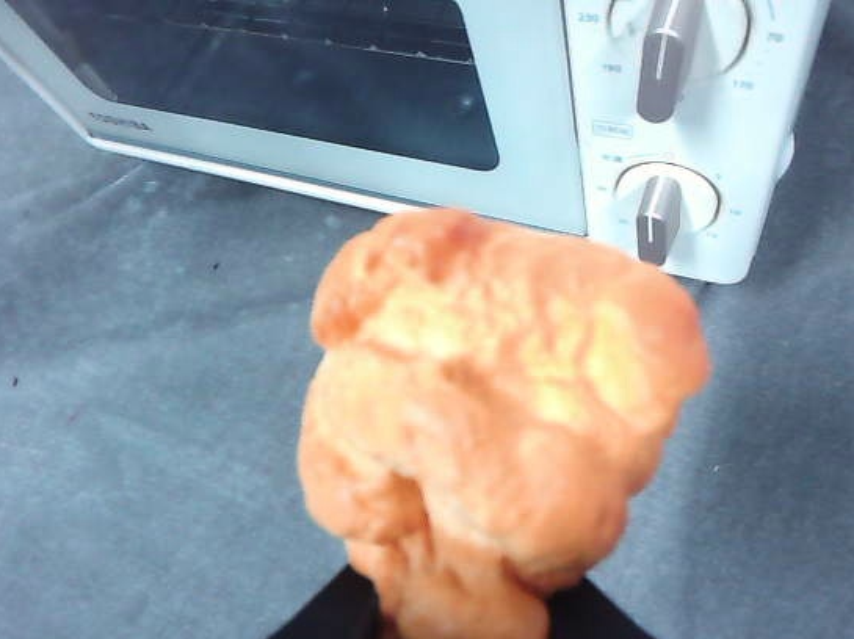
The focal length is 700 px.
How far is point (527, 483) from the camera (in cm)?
7.8
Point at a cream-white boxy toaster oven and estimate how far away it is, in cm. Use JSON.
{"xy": [626, 124], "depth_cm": 22.6}
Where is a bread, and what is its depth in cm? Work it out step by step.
Pixel: (508, 371)
Edges: (306, 400), (610, 548)
Size in the image = √((610 − 306)² + (548 − 400)²) = 338 px
Physical size ≈ 4.2 cm
Depth = focal length × physical size ÷ size in the image = 700 × 4.2 ÷ 338 = 8.7 cm
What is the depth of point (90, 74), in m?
0.364
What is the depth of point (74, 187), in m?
0.442
